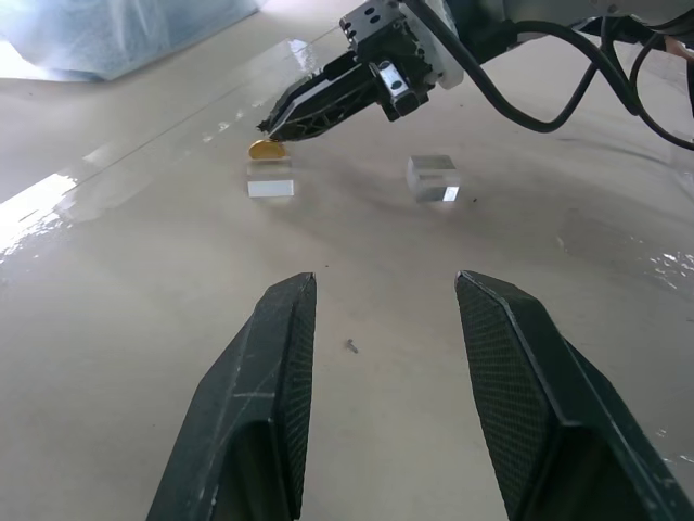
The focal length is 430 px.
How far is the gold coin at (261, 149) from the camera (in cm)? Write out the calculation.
Actual size ≈ 2.4 cm
Endpoints: (248, 149), (285, 149)
Size in the image = 285 - 248 = 37 px
Distance from the camera = focal length × actual size / size in the image = 430 × 2.4 / 37 = 27.9 cm
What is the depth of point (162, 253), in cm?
23.9
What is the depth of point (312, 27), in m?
0.475
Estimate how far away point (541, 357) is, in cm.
6.6
